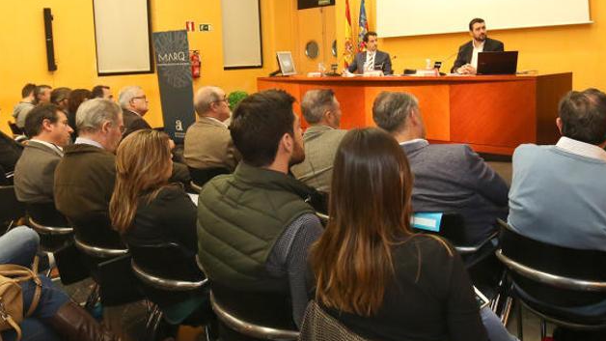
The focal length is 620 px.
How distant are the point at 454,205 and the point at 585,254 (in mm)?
662

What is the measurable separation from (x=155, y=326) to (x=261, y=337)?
1.41 metres

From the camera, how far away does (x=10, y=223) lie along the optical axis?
226 inches

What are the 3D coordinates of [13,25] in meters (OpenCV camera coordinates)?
(-4.29, -2.16, 9.52)

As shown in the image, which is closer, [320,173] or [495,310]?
[495,310]

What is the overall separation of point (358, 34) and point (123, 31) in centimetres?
399

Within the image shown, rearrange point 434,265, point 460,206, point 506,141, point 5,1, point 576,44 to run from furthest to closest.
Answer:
point 5,1
point 576,44
point 506,141
point 460,206
point 434,265

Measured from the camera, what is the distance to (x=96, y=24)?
34.0 ft

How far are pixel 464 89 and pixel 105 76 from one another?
667cm

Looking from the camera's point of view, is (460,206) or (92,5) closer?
(460,206)

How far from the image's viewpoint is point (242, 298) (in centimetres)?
211

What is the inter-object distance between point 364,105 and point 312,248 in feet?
18.1

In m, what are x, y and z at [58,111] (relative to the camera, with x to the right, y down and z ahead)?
(-1.63, -0.40, 4.27)

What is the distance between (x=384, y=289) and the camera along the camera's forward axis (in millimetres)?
1505

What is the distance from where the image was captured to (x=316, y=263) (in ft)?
5.43

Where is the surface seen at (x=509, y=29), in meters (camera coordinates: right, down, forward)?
(2.85, -1.94, 8.34)

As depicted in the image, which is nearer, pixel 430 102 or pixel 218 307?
pixel 218 307

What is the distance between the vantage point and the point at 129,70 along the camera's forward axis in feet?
35.5

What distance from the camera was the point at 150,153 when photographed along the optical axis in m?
2.85

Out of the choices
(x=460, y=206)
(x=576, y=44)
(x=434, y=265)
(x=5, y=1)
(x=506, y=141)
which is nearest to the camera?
(x=434, y=265)

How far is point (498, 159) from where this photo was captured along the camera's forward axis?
5.70 metres

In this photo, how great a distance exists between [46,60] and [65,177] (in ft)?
23.6

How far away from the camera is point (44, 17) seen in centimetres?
975
